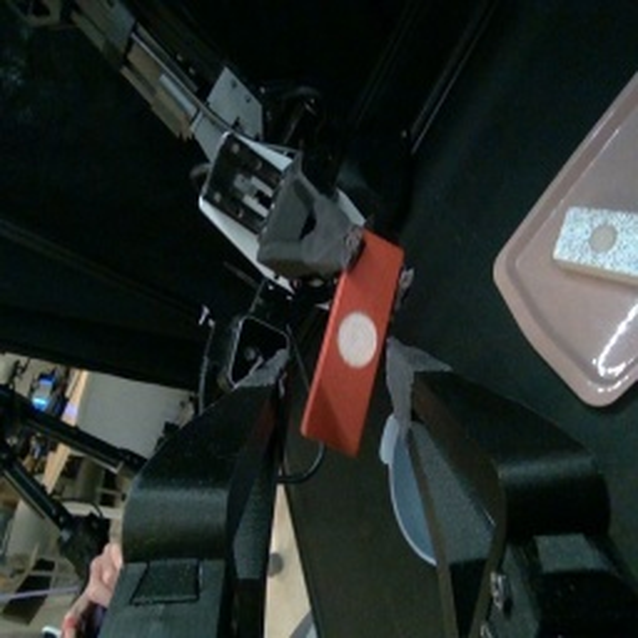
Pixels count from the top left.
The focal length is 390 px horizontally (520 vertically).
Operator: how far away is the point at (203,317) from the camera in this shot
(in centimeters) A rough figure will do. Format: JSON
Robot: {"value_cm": 78}
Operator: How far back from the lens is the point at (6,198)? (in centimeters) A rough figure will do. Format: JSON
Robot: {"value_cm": 60}
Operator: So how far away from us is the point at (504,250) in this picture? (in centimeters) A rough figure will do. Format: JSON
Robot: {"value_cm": 38}
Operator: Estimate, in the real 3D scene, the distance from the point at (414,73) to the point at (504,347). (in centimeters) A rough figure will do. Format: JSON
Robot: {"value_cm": 33}
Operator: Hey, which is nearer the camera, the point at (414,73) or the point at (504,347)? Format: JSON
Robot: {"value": "point at (504,347)"}
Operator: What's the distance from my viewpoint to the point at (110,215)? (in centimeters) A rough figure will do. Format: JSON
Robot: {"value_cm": 65}
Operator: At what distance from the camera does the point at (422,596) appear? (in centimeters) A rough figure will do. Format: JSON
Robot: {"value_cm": 38}
